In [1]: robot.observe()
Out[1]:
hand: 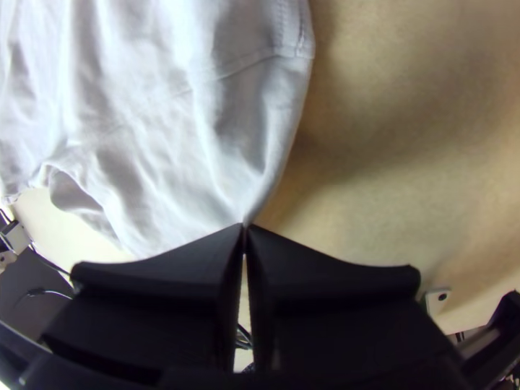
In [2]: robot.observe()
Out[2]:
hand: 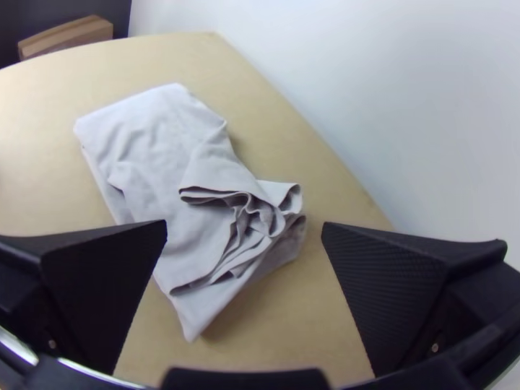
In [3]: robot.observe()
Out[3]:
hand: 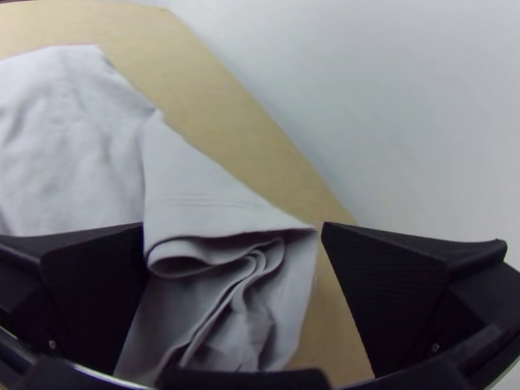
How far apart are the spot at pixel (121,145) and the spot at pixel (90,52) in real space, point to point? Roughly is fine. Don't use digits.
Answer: Twelve centimetres
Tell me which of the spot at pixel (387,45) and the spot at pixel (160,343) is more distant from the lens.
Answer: The spot at pixel (387,45)
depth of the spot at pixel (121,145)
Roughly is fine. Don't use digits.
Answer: Thirteen centimetres
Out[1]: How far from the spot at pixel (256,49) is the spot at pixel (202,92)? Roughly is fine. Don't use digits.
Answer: Three centimetres
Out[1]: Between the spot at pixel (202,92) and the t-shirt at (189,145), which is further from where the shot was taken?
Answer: The t-shirt at (189,145)
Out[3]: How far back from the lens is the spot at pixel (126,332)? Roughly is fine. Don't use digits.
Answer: Seven centimetres
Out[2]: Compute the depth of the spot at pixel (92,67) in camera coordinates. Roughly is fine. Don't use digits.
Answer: Thirty-five centimetres
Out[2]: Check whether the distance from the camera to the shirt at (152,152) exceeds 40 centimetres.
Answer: Nope
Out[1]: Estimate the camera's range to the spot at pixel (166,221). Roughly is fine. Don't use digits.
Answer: Fifteen centimetres
